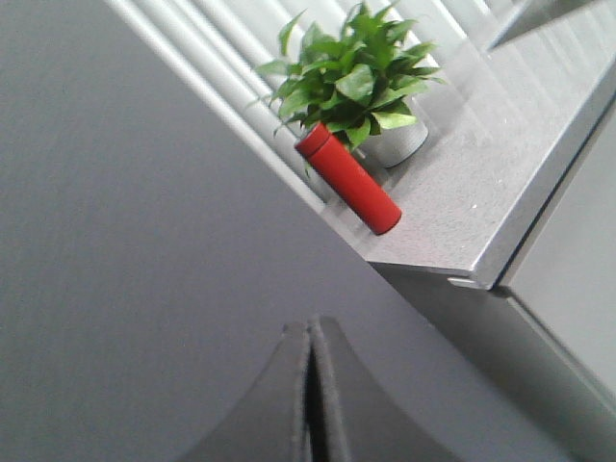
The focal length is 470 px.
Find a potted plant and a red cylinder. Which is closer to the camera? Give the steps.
Potted plant: at (351, 81), depth ≈ 96.2 cm
Red cylinder: at (323, 151), depth ≈ 83.9 cm
Comparison: 83.9 < 96.2
Closer: red cylinder
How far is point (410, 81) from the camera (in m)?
1.018
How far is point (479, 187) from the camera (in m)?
0.760
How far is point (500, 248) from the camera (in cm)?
66.2
